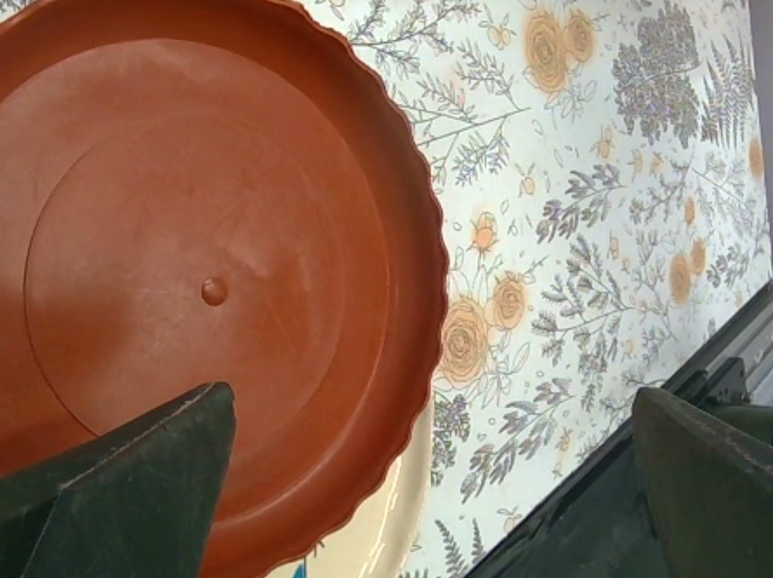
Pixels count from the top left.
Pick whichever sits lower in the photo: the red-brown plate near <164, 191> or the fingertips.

The fingertips.

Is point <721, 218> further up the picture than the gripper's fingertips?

Yep.

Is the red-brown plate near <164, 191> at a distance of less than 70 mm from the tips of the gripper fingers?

Nope.

